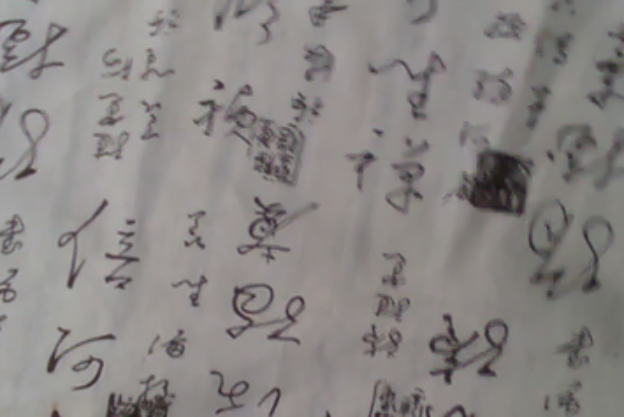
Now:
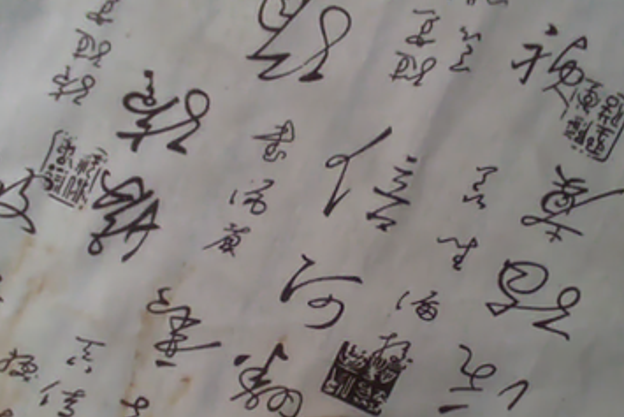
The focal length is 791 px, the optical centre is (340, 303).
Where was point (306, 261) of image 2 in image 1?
[62, 332]
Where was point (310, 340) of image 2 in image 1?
[80, 400]
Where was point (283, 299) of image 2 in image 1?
[50, 370]
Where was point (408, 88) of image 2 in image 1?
[112, 162]
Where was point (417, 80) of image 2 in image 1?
[117, 153]
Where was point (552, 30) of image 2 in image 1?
[219, 85]
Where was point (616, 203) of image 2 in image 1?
[312, 216]
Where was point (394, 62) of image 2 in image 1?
[94, 143]
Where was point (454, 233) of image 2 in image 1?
[184, 275]
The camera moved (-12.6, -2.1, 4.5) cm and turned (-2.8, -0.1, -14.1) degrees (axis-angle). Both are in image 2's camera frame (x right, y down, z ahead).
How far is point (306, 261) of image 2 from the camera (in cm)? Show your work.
In image 1: (62, 332)
Lens distortion: small
Without the rotation = (62, 332) rotated by (2.8, 0.1, 14.1) degrees = (69, 225)
Disparity in x = 69 − 306 = -237 px
Pixels from centre = 69 − 340 = -271 px
Depth = (focal length × move right − pixels from centre × move ahead) / disparity = (791 × (-12.6) − (-271) × 4.5) / (-237) = (-9966.6 − (-1219.5)) / (-237) = -8747.1 / (-237) = 36.9 cm
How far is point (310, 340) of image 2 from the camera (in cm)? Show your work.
In image 1: (80, 400)
Lens distortion: small
Without the rotation = (80, 400) rotated by (2.8, 0.1, 14.1) degrees = (71, 296)
Disparity in x = 71 − 310 = -239 px
Pixels from centre = 71 − 340 = -269 px
Depth = (focal length × move right − pixels from centre × move ahead) / disparity = (791 × (-12.6) − (-269) × 4.5) / (-239) = (-9966.6 − (-1210.5)) / (-239) = -8756.1 / (-239) = 36.6 cm
